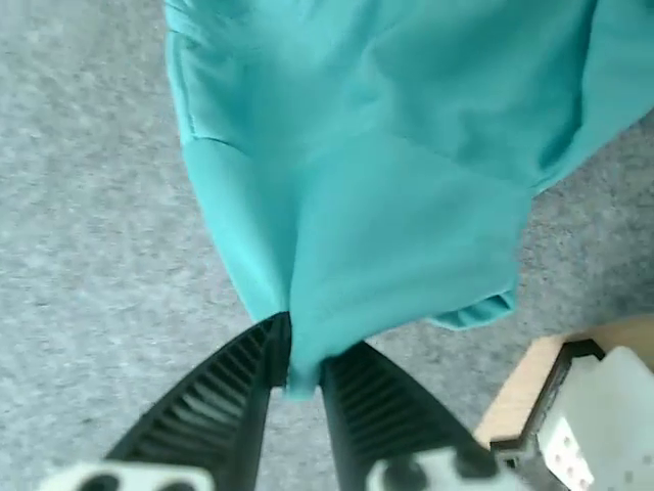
* **the spot at 65,155 camera depth:** 24.7 centimeters.
* **the spot at 100,35 camera distance:** 22.5 centimeters.
* **depth order the spot at 353,422 vs the spot at 104,117 - farther:** The spot at 104,117.
* **the spot at 168,235 depth (from camera):** 24.9 centimeters.
* **the spot at 596,284 depth value:** 21.1 centimeters.
